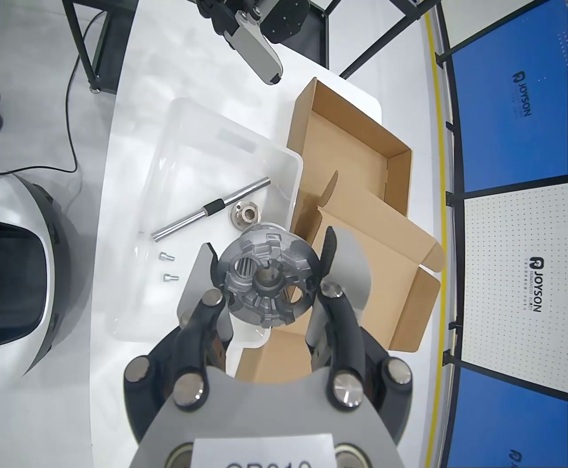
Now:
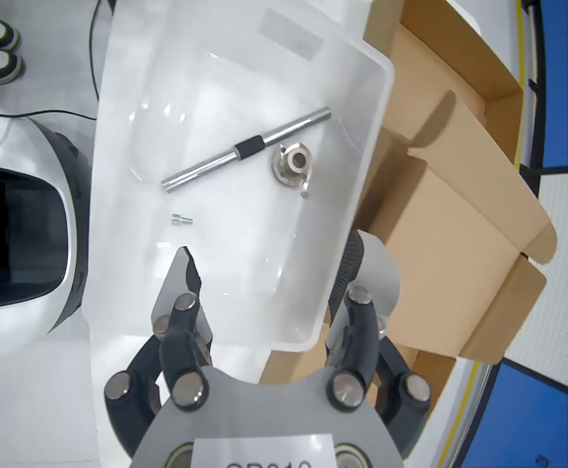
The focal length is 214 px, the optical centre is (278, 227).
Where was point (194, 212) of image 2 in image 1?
[175, 253]
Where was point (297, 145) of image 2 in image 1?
[248, 203]
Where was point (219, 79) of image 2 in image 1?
[191, 161]
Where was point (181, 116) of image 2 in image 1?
[164, 188]
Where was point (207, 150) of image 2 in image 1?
[183, 210]
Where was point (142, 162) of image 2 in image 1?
[135, 222]
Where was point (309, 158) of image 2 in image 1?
[257, 212]
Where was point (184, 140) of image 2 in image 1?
[166, 204]
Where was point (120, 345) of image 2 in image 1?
[117, 362]
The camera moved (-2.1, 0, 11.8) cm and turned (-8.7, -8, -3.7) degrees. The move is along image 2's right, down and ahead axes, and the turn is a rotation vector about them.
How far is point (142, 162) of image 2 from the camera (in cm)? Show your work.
Match in image 1: (135, 222)
Lens distortion: small
With the camera's turn undone = (135, 222) rotated by (8.7, 8, 3.7) degrees = (174, 183)
Parallax in x = 174 - 142 = 32 px
Pixels from centre = 174 - 278 = -104 px
Depth = (focal length * move right - pixels from centre * move ahead) / parallax = (214 * (-2.1) - (-104) * 11.8) / 32 = (-449.4 - (-1227.2)) / 32 = 777.8 / 32 = 24.3 cm
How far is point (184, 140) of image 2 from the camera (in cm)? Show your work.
Match in image 1: (166, 204)
Lens distortion: small
With the camera's turn undone = (166, 204) rotated by (8.7, 8, 3.7) degrees = (202, 167)
Parallax in y = 167 - 140 = 27 px
Pixels from centre = 167 - 227 = -60 px
Depth = (focal length * move down - pixels from centre * move ahead) / parallax = (214 * 0 - (-60) * 11.8) / 27 = (0 - (-708)) / 27 = 708 / 27 = 26.2 cm
